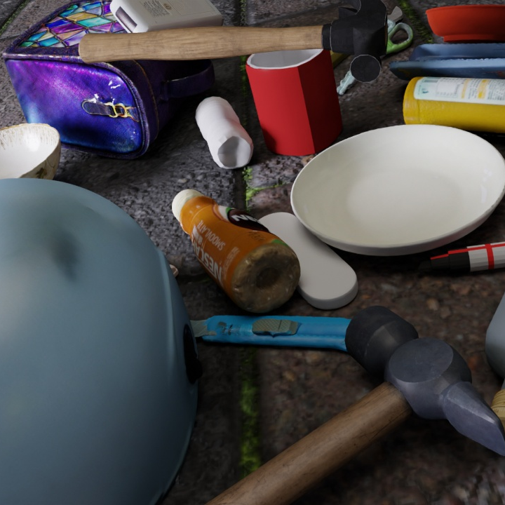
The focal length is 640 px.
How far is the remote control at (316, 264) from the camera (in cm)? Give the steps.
Opposite edges: (261, 217), (348, 304)
Physical span parallel to the image plane ≈ 10.1 cm
Span in the image = √((348 - 261)² + (304 - 217)²) = 123 px
Distance from the camera = focal length · physical span / span in the image = 640 · 10.1 / 123 = 52.6 cm
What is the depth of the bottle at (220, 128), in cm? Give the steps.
Opposite edges: (208, 97), (240, 167)
Physical span parallel to the image plane ≈ 8.6 cm
Span in the image = √((240 - 208)² + (167 - 97)²) = 77 px
Distance from the camera = focal length · physical span / span in the image = 640 · 8.6 / 77 = 71.5 cm
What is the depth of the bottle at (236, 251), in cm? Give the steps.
Opposite edges: (179, 191), (288, 299)
Physical span parallel to the image plane ≈ 12.7 cm
Span in the image = √((288 - 179)² + (299 - 191)²) = 153 px
Distance from the camera = focal length · physical span / span in the image = 640 · 12.7 / 153 = 53.1 cm
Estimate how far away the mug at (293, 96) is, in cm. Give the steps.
Opposite edges: (293, 50), (293, 156)
Physical span parallel to the image plane ≈ 11.3 cm
Span in the image = 156 - 50 = 106 px
Distance from the camera = focal length · physical span / span in the image = 640 · 11.3 / 106 = 68.2 cm
